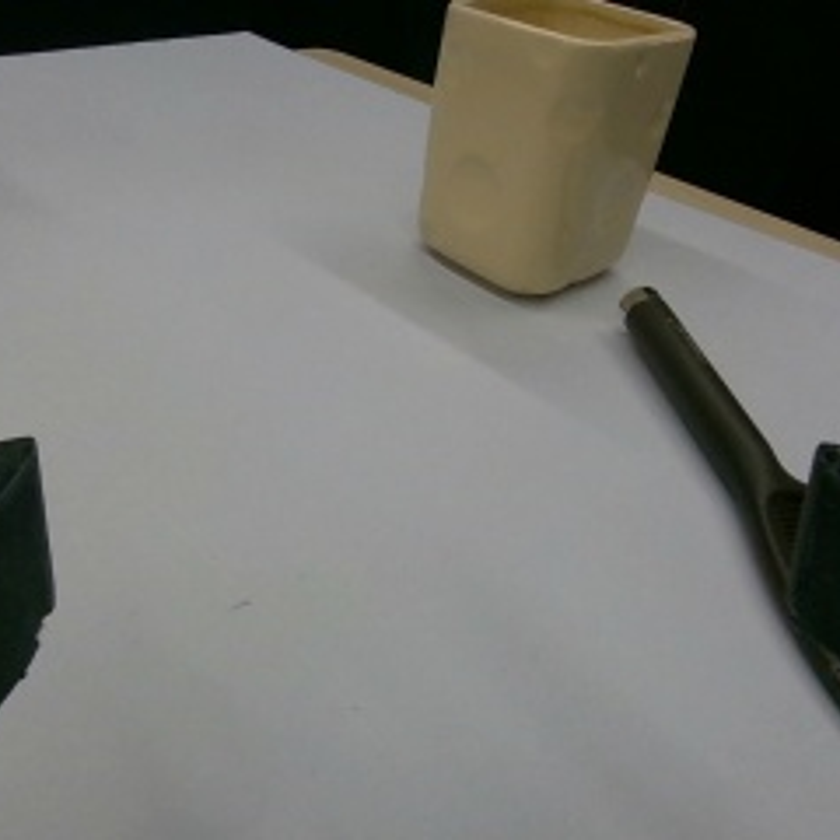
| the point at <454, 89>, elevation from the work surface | 8 cm. |
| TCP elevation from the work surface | 9 cm. |
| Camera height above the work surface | 17 cm. |
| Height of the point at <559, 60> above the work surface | 10 cm. |
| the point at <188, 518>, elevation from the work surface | 0 cm. |
